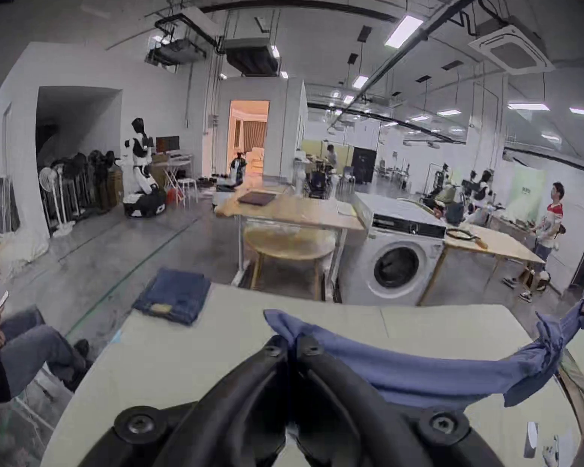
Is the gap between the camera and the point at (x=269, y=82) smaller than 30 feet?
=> Yes.
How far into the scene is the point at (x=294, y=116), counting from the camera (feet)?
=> 17.9 feet.
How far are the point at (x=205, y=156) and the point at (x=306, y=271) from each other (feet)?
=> 15.9 feet.
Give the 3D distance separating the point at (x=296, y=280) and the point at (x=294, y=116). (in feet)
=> 16.8 feet.
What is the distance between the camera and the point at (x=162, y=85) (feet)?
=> 12.6 feet.
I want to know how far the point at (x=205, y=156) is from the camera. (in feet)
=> 17.6 feet.
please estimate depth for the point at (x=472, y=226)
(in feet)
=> 6.1 feet.
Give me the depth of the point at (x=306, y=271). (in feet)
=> 6.8 feet.
